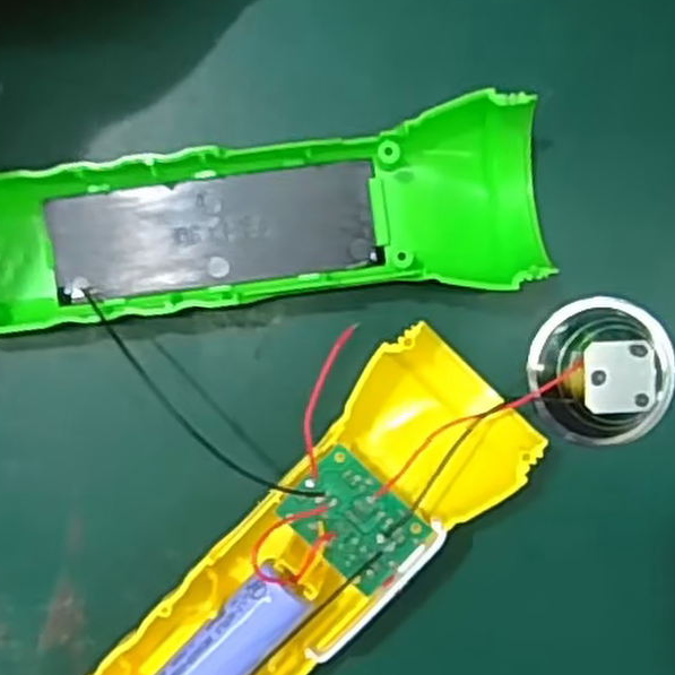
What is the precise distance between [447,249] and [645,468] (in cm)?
9.0

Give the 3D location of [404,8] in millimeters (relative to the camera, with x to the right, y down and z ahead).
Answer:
(20, -97, 271)

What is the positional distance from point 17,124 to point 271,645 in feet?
0.525

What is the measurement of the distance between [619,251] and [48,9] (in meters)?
0.178

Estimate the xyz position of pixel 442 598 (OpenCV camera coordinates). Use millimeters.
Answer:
(32, 78, 271)

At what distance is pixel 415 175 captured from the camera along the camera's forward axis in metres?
0.261

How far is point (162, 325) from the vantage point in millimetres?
269

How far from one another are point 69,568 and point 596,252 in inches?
7.16

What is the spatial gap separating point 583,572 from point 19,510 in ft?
0.545

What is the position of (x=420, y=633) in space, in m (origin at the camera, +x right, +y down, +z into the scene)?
(0.025, 0.089, 0.270)

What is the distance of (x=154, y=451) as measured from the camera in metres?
0.270

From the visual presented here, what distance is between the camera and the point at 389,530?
0.243 m

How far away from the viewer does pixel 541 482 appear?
0.886 ft

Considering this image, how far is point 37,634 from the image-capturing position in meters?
0.269

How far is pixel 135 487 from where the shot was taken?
0.270 meters

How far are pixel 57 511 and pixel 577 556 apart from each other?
0.153 m

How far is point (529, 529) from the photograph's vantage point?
10.61 inches

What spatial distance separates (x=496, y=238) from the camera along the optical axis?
10.35 inches
